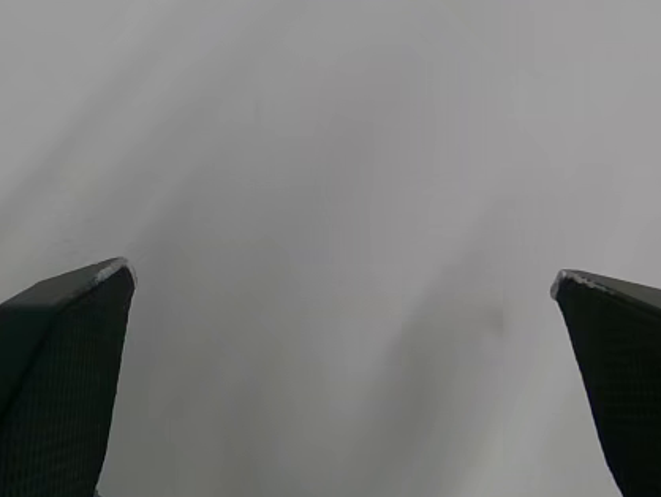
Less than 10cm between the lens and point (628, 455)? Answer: Yes
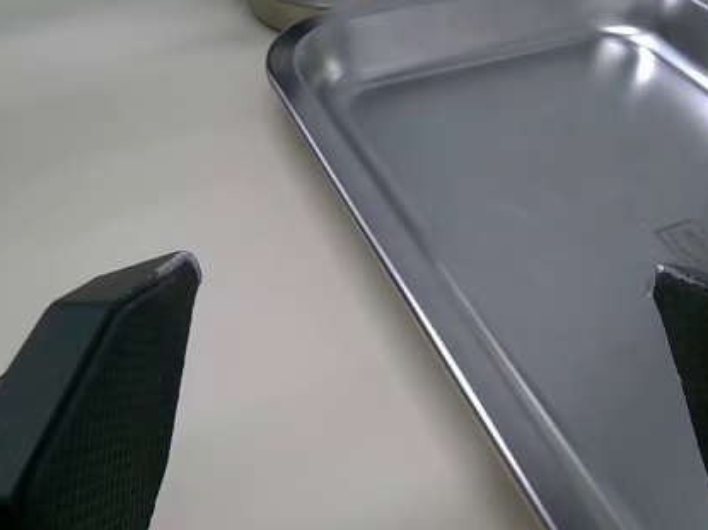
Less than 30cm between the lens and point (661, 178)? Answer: Yes
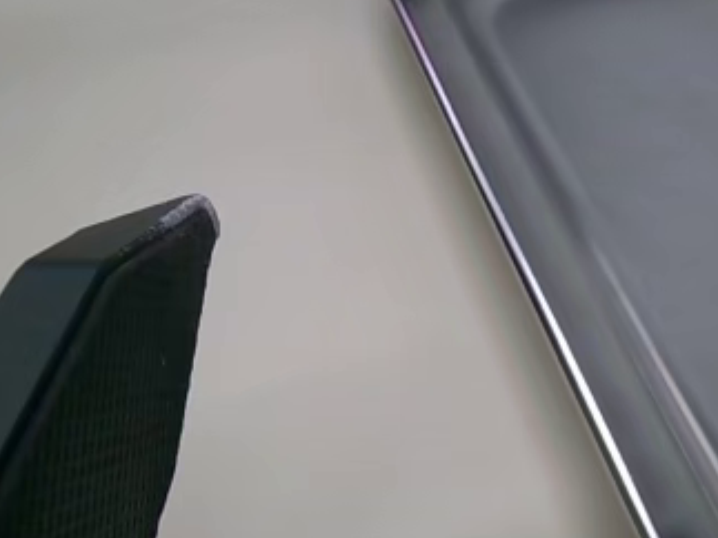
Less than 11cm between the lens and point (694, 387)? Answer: No
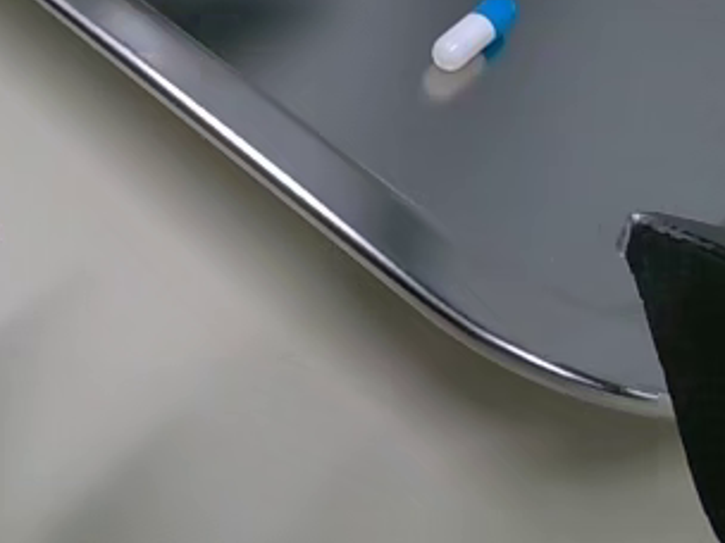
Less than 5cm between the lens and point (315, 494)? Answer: No
